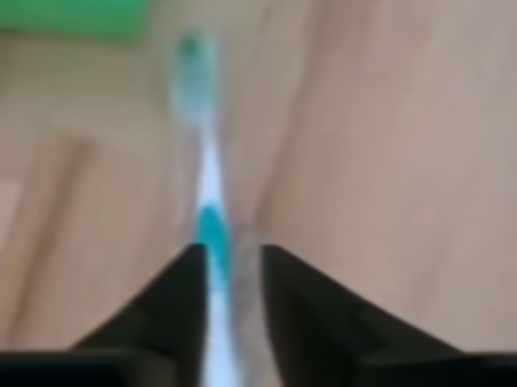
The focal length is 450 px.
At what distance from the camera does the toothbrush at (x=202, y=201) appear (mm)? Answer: Roughly 178 millimeters.
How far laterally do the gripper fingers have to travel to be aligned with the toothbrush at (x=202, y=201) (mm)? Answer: Left 8 millimeters.
